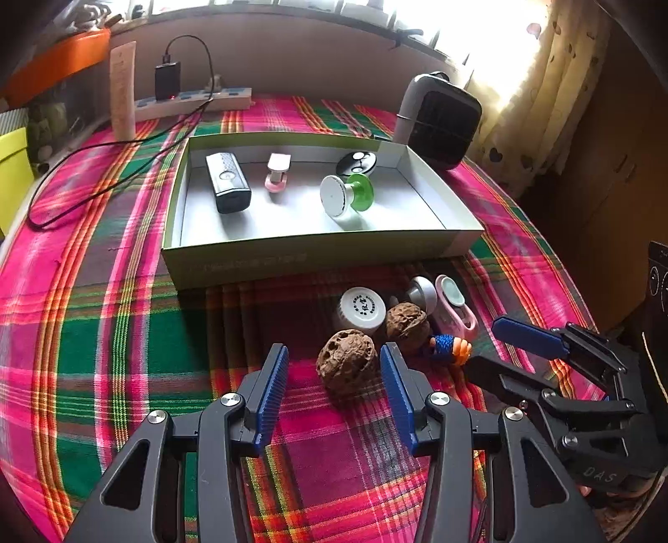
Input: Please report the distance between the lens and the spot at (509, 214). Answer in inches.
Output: Around 13.1 in
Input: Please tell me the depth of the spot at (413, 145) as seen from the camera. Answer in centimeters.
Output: Around 29.9 cm
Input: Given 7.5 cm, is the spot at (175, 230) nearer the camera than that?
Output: No
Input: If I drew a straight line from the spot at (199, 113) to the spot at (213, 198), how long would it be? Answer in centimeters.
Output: Around 25.0 cm
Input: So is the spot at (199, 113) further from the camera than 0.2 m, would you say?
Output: Yes
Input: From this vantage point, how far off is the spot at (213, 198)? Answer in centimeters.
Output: Around 18.4 cm
